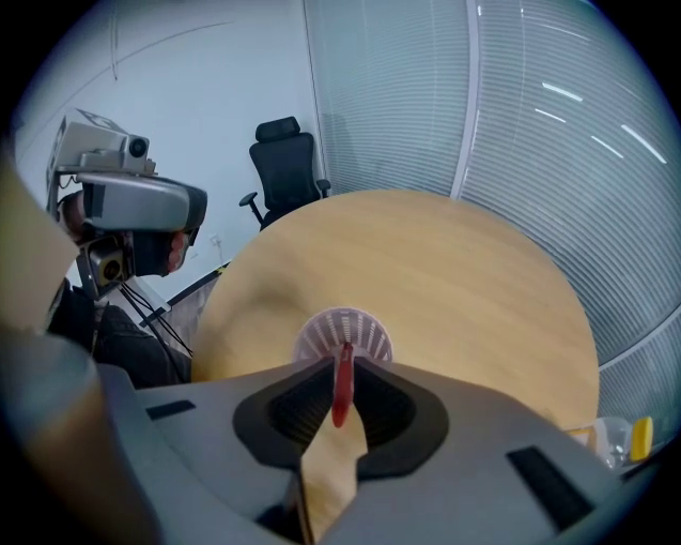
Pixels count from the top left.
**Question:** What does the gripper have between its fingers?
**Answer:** A small red object

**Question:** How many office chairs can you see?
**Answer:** Just one

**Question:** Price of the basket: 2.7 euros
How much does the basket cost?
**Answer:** The basket costs 2.7 euros.

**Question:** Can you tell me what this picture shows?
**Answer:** A gripper holds a small red object above a round wooden table with a slatted basket on it, while a person at the left holds another camera-fitted device and a black chair stands near the wall.

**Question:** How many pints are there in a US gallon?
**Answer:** 8 pints

**Question:** Does the spot located at <342, 332> lie farther from the camera than point <419, 269>?
**Answer:** No

**Question:** The spot located at <342, 332> is how far from point <283, 345> in mm?
**Answer:** 116 millimeters

**Question:** From where the camera sits, does point <367, 157> lie nearer than point <356, 201>?
**Answer:** No

**Question:** How far does point <283, 345> lie from the point of view of this shot in mm?
**Answer:** 229 millimeters

